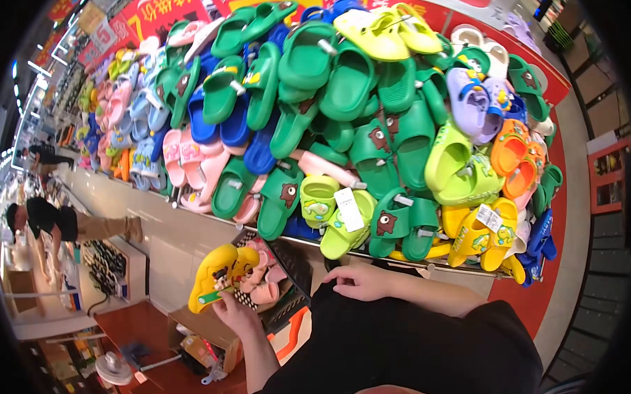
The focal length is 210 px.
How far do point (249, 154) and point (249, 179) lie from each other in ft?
0.24

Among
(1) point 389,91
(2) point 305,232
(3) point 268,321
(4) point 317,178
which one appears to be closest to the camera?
(1) point 389,91

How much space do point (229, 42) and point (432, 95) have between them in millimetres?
524

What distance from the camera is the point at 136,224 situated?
184.6cm

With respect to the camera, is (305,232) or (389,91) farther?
(305,232)

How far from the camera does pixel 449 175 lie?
1.330 feet

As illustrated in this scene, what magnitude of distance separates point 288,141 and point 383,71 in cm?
25.7

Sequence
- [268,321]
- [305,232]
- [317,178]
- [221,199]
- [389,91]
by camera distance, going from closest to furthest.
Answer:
[389,91]
[317,178]
[221,199]
[305,232]
[268,321]

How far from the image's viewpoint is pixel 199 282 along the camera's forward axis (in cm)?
38.1

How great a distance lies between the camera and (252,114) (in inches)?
17.22

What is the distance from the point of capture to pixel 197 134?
0.47m

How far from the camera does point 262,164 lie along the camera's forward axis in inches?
20.12

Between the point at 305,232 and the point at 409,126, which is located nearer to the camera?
the point at 409,126

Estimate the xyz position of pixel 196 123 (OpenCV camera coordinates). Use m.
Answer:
(-0.308, -0.191, 0.467)

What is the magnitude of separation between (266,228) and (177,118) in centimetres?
40.3

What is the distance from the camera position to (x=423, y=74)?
1.178 feet

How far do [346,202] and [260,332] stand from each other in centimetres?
36.0

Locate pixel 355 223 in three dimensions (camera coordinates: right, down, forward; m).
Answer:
(0.089, 0.059, 0.469)

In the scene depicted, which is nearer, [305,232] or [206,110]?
[206,110]

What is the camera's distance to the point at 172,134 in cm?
55.9

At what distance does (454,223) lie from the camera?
45.7 centimetres

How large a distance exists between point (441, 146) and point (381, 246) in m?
0.27

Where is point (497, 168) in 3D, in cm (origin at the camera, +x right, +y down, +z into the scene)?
(41.6, -6.6, 35.3)
